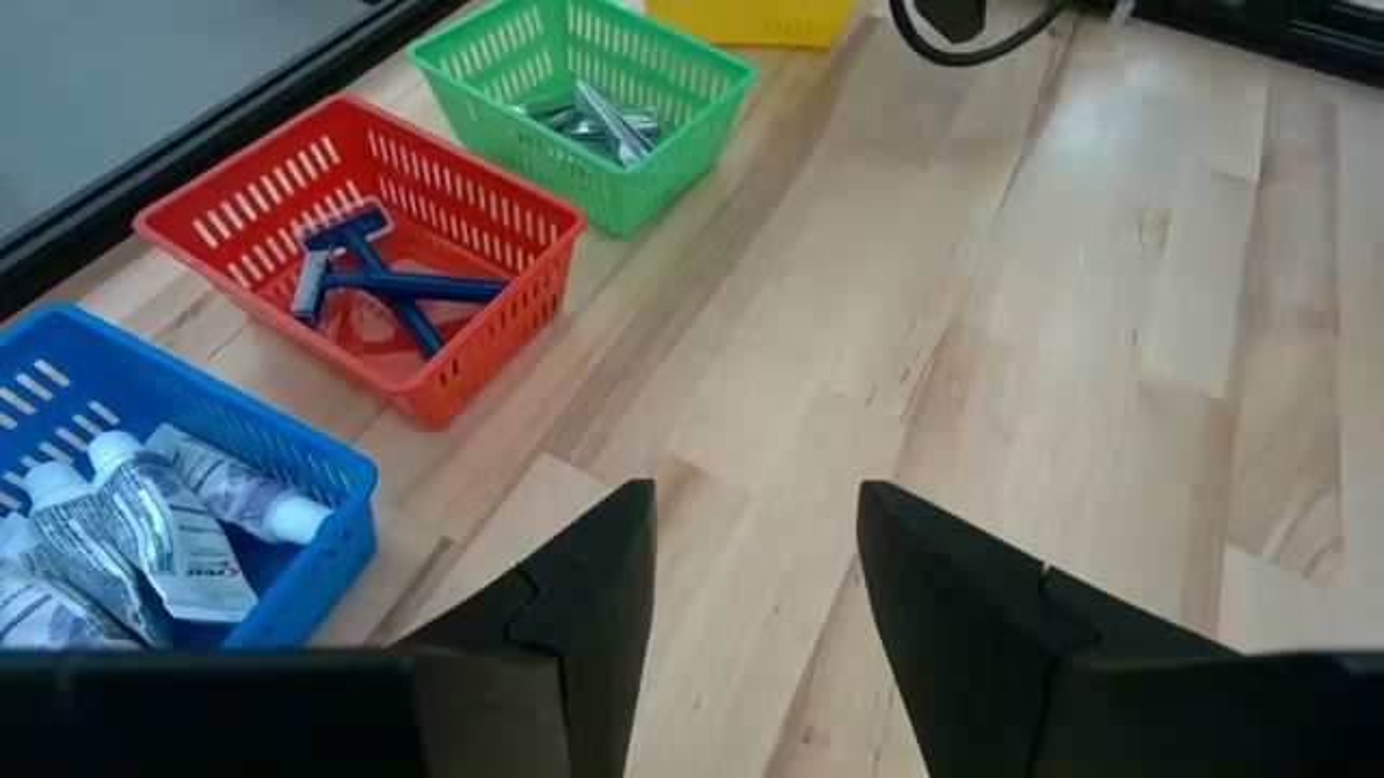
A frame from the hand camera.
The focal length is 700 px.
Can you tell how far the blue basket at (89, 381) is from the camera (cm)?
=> Approximately 27.3 centimeters.
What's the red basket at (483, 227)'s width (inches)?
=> 6.0 inches, roughly.
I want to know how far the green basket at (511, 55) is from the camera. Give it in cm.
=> Its depth is about 40.6 centimeters.
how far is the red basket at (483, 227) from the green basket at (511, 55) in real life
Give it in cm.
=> That's roughly 13.8 centimeters.
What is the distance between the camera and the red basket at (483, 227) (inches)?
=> I'd say 13.2 inches.
